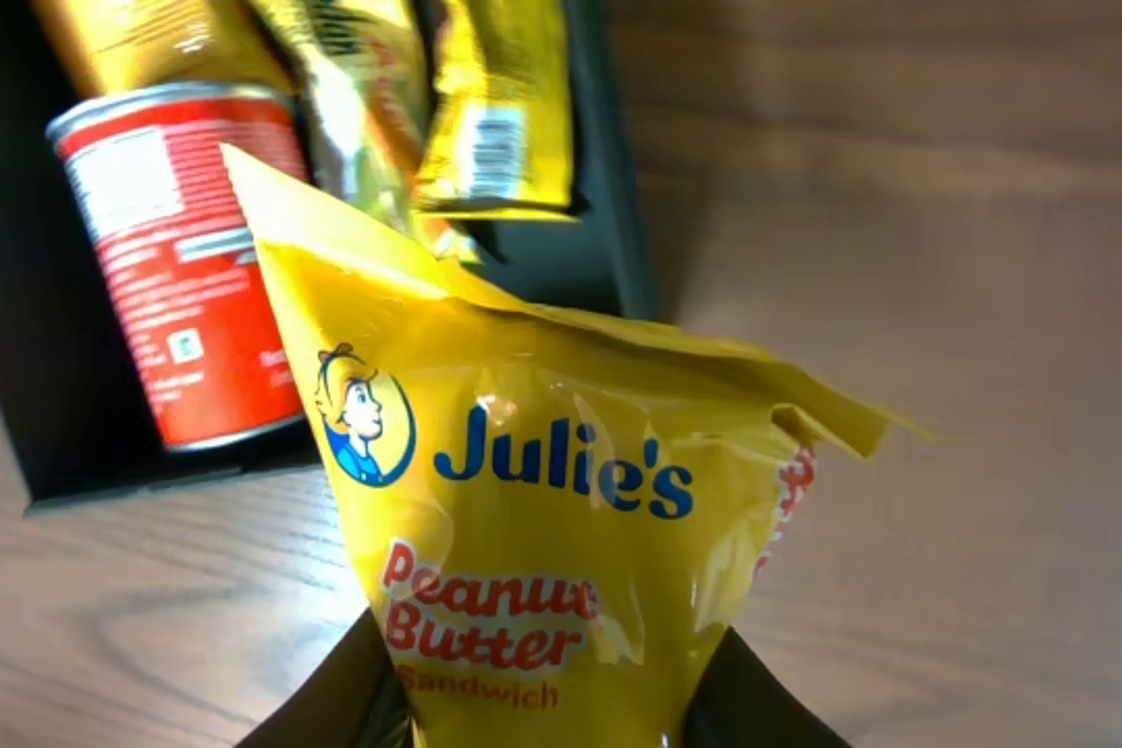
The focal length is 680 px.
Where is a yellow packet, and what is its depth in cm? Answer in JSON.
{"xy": [497, 169], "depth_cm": 20.1}
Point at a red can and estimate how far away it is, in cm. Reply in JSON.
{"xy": [136, 138], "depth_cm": 18.7}
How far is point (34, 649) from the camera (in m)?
0.33
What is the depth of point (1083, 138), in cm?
20.1
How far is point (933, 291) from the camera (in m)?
0.22
